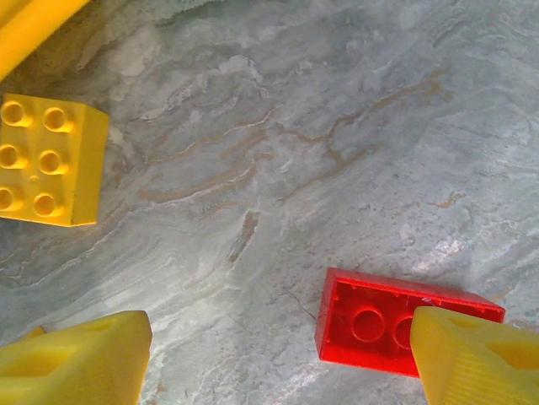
**How far in the gripper's pointing direction does the red lego lie beyond the fingertips?**
~25 mm

**what's the in-plane offset to the yellow brick near (53, 139) from the tool tip's line**
left by 86 mm, up by 40 mm

**Check whether the red lego lies right of the TCP.**
yes

